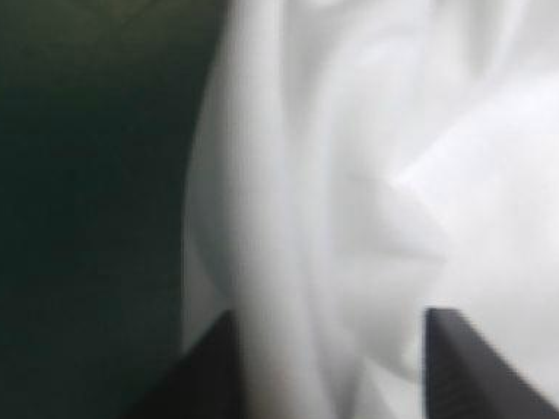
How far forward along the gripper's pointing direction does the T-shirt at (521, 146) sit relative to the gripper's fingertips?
6.9 cm.
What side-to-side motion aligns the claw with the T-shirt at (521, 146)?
It's 4.7 cm right.
